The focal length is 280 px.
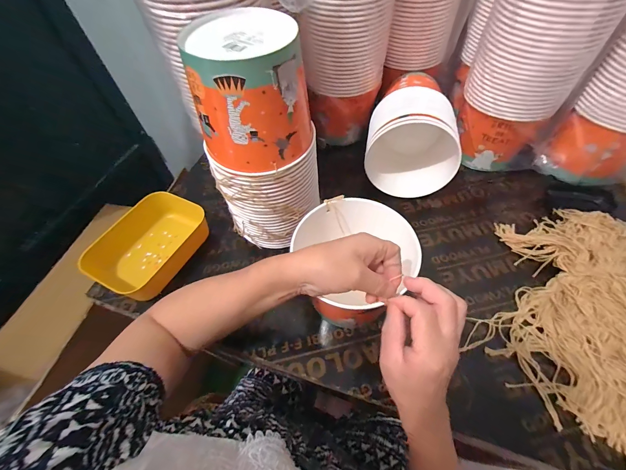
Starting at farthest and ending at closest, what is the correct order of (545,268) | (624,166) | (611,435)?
1. (624,166)
2. (545,268)
3. (611,435)

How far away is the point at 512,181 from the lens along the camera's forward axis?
60.3cm

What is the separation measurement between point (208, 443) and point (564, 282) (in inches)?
20.59

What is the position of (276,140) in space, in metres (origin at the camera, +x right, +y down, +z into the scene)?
(-0.045, -0.117, 0.344)

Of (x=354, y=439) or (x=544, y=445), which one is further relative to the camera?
(x=354, y=439)

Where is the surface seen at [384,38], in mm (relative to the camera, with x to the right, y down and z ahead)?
(133, -366, 519)

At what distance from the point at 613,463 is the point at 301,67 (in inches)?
23.26

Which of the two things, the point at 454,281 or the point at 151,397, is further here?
the point at 454,281

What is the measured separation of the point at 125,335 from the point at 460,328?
36.5cm

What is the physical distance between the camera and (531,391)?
0.368m

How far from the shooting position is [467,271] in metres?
0.480

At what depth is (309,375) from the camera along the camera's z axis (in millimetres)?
402

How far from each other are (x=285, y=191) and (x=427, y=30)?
465mm

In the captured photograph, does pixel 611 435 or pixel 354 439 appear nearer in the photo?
pixel 611 435

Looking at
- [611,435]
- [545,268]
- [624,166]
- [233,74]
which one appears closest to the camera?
[233,74]

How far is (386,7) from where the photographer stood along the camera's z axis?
0.479 m

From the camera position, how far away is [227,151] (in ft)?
1.190

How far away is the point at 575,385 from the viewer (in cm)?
36.4

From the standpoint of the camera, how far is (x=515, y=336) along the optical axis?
1.330ft

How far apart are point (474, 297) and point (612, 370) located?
0.172 m

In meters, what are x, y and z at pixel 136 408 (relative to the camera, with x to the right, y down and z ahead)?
(-0.153, 0.150, 0.242)

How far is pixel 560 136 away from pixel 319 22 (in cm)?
50.3

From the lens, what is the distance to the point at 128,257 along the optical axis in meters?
0.524
